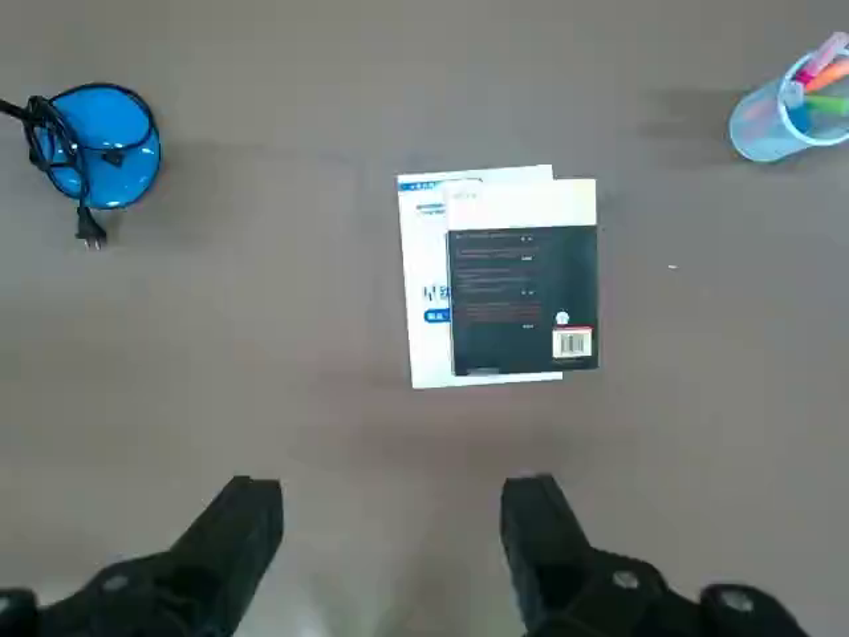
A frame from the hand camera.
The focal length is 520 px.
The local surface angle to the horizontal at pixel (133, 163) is 19 deg.
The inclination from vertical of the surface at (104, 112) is 76 deg.
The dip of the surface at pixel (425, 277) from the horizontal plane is 2 deg.
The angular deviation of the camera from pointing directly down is 7 deg.
